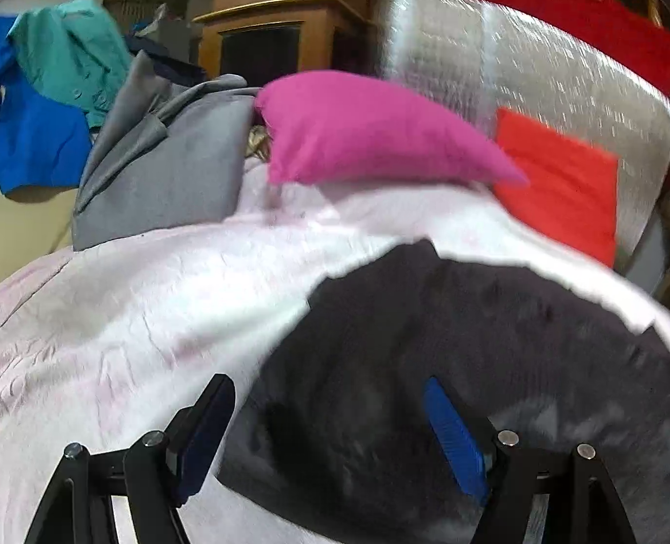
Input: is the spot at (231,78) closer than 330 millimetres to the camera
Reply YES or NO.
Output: NO
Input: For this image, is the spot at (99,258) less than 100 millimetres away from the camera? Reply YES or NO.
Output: NO
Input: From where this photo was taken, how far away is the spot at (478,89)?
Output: Close to 656 millimetres.
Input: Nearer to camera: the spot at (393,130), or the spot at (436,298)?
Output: The spot at (436,298), I think.
